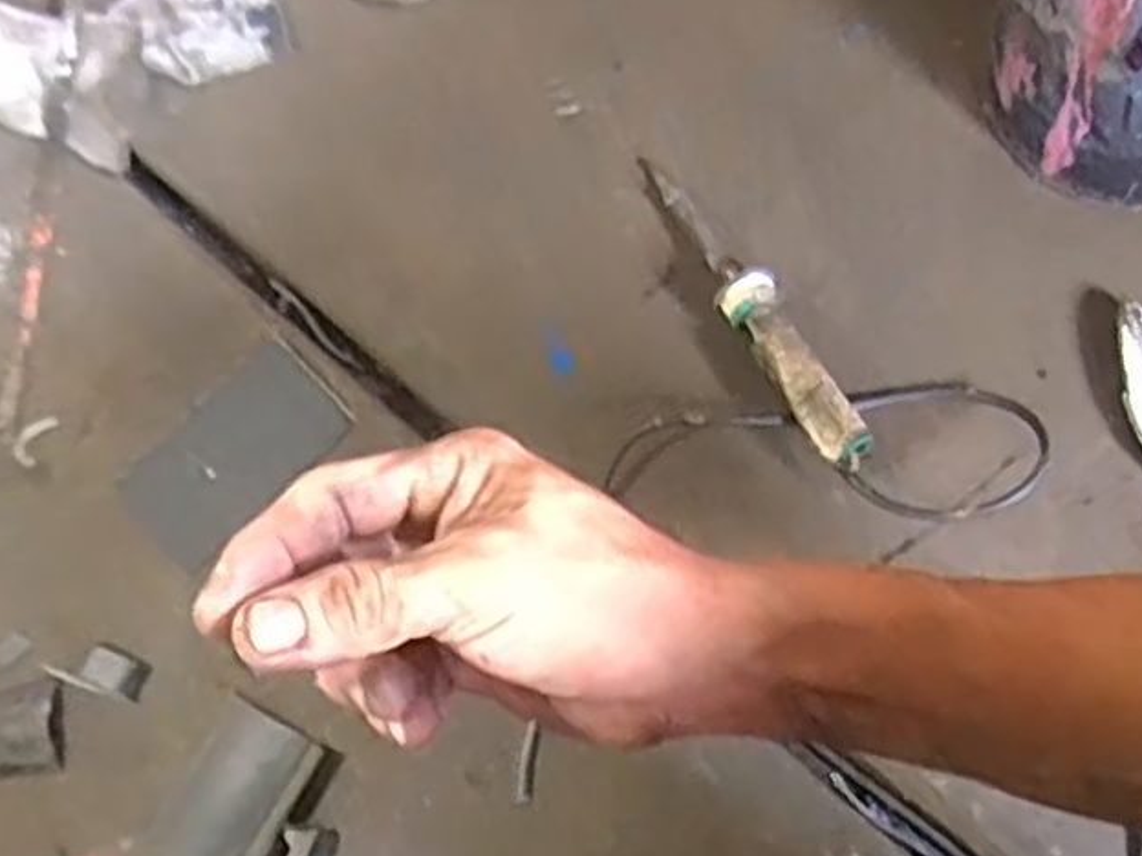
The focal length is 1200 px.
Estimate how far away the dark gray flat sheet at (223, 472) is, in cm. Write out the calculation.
Opposite edges: (147, 534), (321, 378)
Actual size across the view ≈ 12.1 cm
Size in pixels = √((321 - 147)² + (534 - 378)²) = 234 px
Depth = focal length × actual size / size in pixels = 1200 × 12.1 / 234 = 62.1 cm
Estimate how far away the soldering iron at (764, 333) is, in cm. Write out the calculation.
Opposite edges: (643, 159), (859, 468)
Actual size across the view ≈ 19.6 cm
Size in pixels = √((859 - 643)² + (468 - 159)²) = 377 px
Depth = focal length × actual size / size in pixels = 1200 × 19.6 / 377 = 62.4 cm
